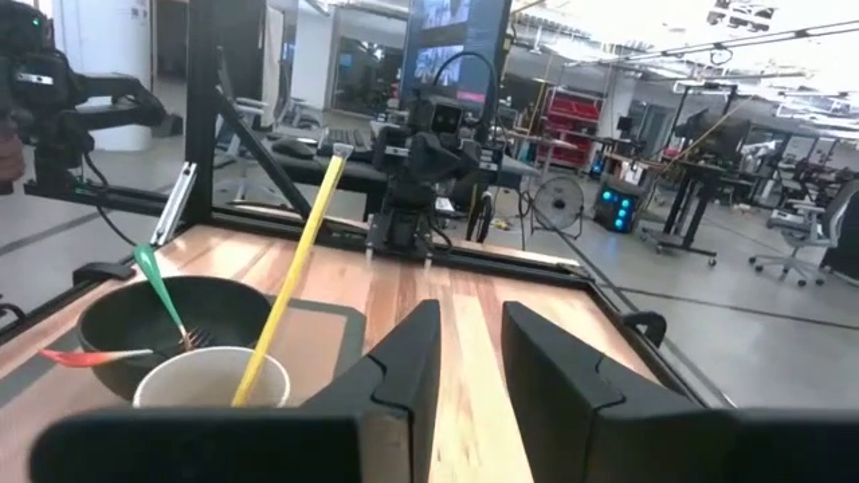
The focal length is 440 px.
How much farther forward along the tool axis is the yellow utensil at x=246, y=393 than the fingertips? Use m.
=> 0.133
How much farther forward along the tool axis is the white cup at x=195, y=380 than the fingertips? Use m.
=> 0.136
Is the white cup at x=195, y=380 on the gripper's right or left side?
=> left
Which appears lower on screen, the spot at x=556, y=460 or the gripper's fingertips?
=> the spot at x=556, y=460
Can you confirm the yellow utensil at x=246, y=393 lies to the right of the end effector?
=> no
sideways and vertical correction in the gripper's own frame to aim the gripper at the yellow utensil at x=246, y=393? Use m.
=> 0.131 left and 0.134 down
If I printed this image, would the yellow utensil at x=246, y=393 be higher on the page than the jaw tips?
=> no
